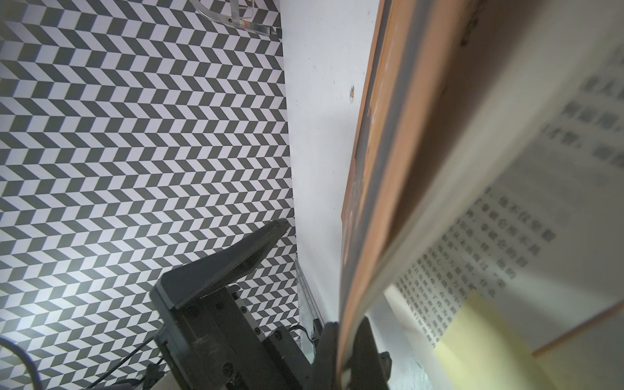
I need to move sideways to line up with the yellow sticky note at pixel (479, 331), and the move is 6.8 cm to the right.
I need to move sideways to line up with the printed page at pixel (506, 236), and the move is 7.1 cm to the right.
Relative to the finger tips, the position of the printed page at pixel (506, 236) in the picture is higher.
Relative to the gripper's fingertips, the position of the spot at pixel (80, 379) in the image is lower.
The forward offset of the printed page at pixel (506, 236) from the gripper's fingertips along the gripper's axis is 0.9 cm.
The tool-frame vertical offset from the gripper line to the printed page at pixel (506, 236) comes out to 3.8 cm up.
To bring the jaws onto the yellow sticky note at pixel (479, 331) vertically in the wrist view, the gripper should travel 0.2 cm down.
